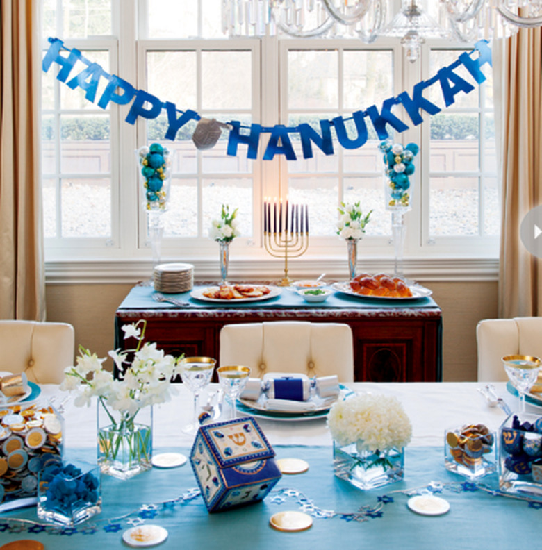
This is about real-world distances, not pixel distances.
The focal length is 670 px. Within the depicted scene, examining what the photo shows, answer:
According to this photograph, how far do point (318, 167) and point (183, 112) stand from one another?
0.70 meters

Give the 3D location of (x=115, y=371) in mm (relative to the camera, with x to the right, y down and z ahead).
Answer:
(-676, 420, 2900)

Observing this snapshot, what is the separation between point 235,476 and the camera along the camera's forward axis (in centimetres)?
104

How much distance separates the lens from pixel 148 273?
10.6 feet

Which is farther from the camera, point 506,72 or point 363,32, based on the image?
point 506,72

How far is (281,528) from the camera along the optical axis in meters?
1.00

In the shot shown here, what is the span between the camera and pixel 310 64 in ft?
10.7

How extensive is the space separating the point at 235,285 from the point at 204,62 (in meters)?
1.13

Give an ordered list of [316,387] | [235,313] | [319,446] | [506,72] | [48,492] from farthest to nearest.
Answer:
[506,72], [235,313], [316,387], [319,446], [48,492]

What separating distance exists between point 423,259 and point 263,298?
940 millimetres

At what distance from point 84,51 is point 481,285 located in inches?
88.2

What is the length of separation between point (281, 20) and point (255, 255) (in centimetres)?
181

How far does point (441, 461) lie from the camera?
4.14ft

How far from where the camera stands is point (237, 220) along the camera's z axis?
3.14 meters

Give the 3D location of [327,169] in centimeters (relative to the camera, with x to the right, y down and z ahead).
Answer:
(28, -52, 330)

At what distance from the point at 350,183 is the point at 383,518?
242cm

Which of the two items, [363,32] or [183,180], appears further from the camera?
[183,180]

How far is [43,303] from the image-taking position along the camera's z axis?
309 centimetres

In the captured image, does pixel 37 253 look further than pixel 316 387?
Yes

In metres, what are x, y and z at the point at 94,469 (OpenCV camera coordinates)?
(-0.28, 0.31, 1.05)

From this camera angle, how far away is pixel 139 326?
2559 mm

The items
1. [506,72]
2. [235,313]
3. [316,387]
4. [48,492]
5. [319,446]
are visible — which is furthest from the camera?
[506,72]

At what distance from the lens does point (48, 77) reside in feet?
10.6
